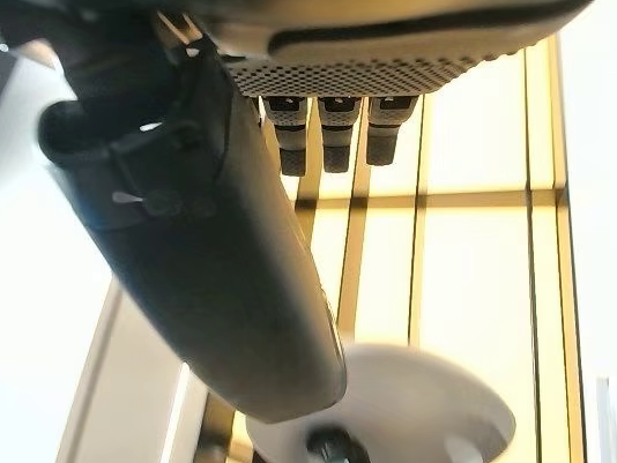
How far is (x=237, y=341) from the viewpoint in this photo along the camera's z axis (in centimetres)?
7.4

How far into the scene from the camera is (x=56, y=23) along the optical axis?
45 mm

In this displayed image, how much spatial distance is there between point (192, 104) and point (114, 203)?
0.019 meters

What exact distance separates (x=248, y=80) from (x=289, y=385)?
0.239 feet

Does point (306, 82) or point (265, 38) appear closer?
point (265, 38)

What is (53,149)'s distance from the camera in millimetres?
50

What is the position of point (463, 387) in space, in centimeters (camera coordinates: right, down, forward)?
(13.6, 13.7, 30.1)

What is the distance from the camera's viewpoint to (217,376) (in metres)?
0.080

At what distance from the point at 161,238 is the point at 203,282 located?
0.012 metres

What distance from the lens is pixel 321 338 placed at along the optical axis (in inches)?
3.48

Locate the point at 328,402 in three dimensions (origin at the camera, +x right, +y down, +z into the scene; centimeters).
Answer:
(0.6, 5.1, 10.2)

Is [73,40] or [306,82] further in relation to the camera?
[306,82]

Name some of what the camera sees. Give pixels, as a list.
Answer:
- plate (418,411)

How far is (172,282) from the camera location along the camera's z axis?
6.2 centimetres

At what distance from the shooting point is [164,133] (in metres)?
0.048

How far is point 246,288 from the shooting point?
6.7cm
